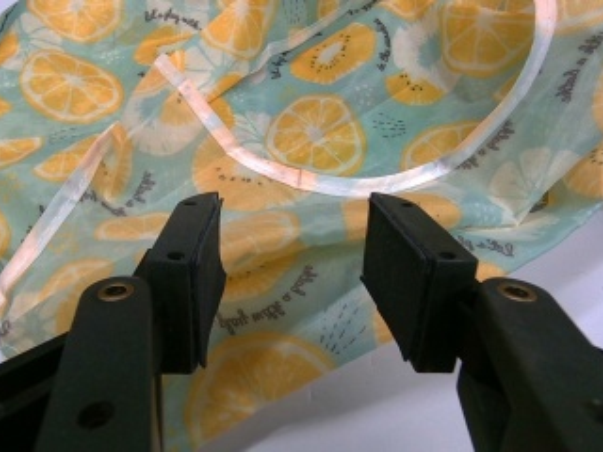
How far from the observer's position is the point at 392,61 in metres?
0.224

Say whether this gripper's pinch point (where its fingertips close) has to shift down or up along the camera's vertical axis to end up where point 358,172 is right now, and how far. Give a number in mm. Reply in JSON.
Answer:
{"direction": "up", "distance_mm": 28}

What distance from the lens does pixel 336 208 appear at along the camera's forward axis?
0.147 metres

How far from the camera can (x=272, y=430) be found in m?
0.144

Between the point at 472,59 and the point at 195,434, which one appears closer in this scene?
the point at 195,434

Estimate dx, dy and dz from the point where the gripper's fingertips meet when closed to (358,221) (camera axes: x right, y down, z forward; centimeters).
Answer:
(1.8, -0.4, 2.5)

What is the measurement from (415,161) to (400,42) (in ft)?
0.240

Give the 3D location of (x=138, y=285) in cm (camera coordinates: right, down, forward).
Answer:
(-3.0, 1.1, 7.4)

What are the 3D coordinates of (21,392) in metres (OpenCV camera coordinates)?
(-0.046, 0.027, 0.063)

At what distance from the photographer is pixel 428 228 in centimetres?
9.4

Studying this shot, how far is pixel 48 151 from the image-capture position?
18.6 cm

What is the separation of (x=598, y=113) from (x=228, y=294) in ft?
0.493

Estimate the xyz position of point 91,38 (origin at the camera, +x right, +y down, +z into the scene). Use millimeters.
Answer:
(-126, -112, 234)

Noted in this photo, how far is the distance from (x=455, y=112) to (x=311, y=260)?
0.120m

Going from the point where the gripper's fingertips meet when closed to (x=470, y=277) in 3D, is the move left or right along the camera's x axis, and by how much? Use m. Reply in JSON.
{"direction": "right", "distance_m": 0.032}

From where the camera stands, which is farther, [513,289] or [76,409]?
[513,289]

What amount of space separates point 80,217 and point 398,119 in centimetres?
15.7

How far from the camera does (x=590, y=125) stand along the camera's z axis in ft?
0.527

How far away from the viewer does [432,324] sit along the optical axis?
0.084 m

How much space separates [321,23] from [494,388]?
0.227m

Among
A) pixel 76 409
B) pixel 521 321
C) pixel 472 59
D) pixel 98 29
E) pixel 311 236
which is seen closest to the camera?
pixel 76 409

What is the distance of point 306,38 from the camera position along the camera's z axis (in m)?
0.242

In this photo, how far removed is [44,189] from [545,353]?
19.0 centimetres

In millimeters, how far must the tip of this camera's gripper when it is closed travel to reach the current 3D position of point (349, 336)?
46

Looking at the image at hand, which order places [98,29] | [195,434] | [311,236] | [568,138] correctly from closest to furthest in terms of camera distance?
[195,434] < [311,236] < [568,138] < [98,29]

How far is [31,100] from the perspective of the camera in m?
0.198

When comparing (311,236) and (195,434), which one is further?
(311,236)
